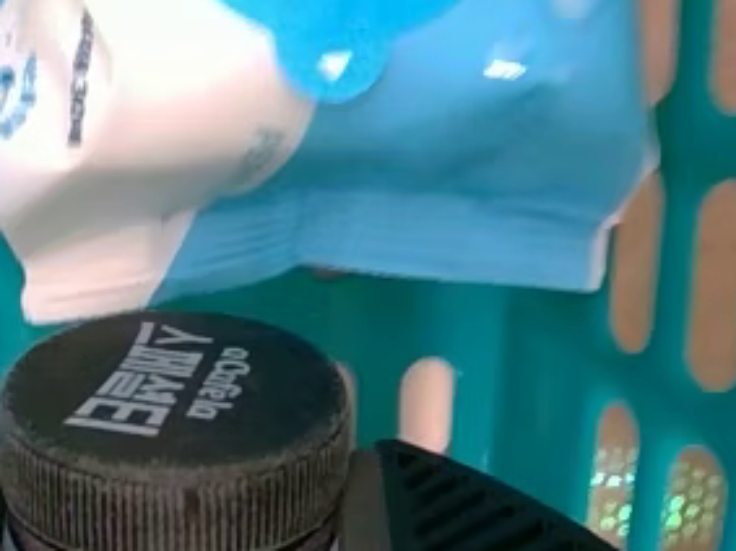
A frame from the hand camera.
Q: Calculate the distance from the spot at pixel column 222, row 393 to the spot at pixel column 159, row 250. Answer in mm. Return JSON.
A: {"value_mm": 30}
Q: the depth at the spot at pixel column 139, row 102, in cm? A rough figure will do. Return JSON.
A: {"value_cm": 11}
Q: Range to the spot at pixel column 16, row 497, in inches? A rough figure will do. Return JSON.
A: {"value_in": 4}
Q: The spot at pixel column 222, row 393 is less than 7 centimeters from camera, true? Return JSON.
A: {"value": false}
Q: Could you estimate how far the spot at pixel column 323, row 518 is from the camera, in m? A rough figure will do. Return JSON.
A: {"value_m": 0.11}
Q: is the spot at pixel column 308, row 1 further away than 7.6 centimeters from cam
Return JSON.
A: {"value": true}
